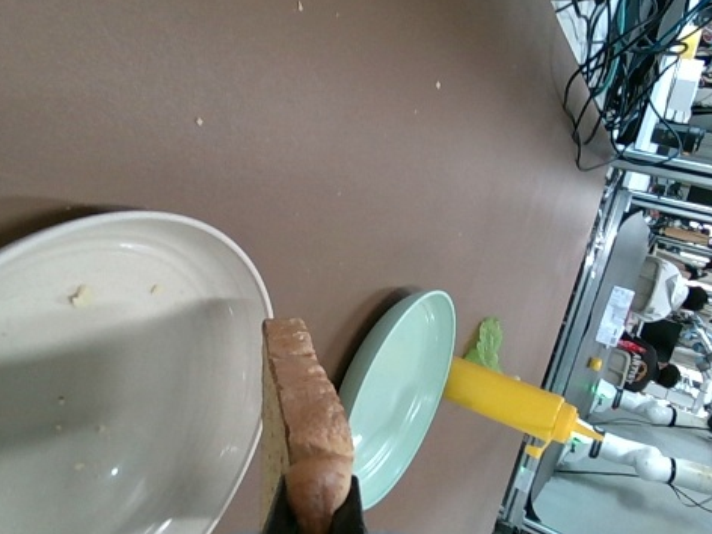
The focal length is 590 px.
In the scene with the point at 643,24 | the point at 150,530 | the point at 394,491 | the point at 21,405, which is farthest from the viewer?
the point at 643,24

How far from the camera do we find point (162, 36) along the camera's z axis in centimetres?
22.3

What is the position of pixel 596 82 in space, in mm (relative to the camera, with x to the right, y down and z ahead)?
(370, -283, 902)

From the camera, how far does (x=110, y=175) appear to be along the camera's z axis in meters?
0.219

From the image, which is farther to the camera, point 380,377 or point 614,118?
point 614,118

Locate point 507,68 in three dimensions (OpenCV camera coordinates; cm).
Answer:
(14.2, -18.6, 55.2)

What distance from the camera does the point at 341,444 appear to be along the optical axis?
149 mm

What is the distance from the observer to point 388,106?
0.381 metres

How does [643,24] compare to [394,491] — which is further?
[643,24]

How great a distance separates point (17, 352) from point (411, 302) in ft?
0.991

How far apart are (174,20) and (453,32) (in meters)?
0.262

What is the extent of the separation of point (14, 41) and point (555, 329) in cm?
125.5

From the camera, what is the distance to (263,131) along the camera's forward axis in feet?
0.939

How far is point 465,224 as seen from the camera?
22.62 inches

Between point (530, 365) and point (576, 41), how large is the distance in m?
0.620

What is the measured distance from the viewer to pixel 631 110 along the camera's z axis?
3.669 feet

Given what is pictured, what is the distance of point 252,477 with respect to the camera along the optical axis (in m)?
0.366

